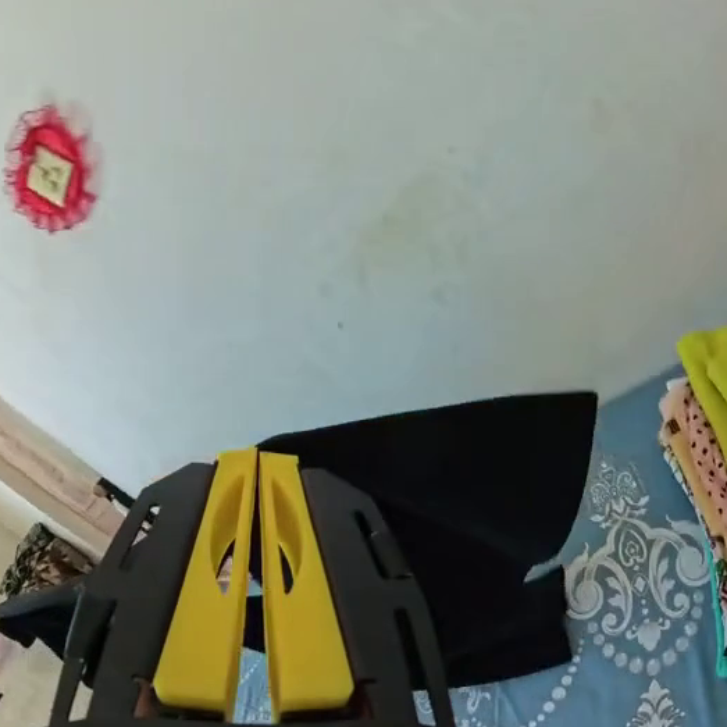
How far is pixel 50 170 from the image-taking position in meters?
0.586

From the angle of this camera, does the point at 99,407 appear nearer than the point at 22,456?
Yes

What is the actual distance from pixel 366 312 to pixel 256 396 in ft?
1.055

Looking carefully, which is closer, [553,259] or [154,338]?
[553,259]

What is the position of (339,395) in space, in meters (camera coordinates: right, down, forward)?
(-0.046, 0.062, 0.785)

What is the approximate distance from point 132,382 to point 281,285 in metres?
0.509

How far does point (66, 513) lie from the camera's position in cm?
164.5

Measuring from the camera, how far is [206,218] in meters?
0.630

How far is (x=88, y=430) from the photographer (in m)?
1.031

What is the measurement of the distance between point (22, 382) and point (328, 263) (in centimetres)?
109.8

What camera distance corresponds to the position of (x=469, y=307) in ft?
2.109

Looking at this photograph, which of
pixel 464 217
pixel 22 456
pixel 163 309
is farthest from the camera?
pixel 22 456

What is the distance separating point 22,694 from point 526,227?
366.4cm

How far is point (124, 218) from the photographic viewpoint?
64.1 centimetres

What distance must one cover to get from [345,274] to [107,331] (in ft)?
1.900

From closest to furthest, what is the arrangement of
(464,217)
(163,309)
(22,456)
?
(464,217) < (163,309) < (22,456)

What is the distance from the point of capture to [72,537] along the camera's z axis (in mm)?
1651

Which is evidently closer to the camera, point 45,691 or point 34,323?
point 34,323

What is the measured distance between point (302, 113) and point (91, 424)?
1059mm

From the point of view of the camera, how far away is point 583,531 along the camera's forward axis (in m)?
0.512

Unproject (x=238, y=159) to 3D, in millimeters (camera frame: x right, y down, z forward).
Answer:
(-174, -334, 575)

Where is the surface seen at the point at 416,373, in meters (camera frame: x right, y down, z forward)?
(0.096, 0.015, 0.724)

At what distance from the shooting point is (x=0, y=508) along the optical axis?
69.38 inches
